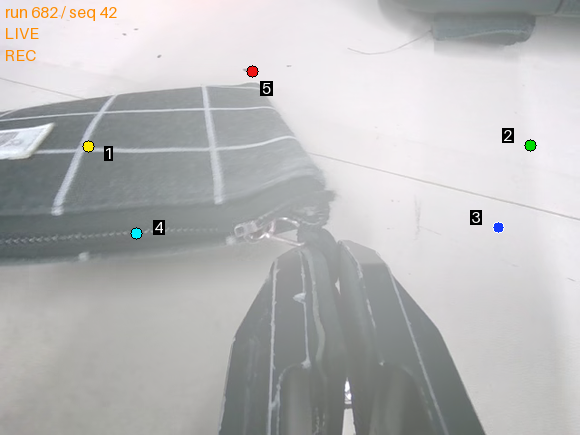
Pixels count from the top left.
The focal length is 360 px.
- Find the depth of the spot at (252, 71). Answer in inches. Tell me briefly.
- I'd say 8.4 inches.
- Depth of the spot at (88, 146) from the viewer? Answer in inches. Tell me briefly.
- Roughly 4.7 inches.
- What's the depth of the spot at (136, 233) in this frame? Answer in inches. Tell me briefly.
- It's 3.9 inches away.
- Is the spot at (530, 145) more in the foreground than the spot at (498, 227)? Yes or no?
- No.
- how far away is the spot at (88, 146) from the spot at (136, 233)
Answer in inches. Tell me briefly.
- I get 1.7 inches.
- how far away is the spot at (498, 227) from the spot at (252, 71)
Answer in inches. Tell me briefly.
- About 6.2 inches apart.
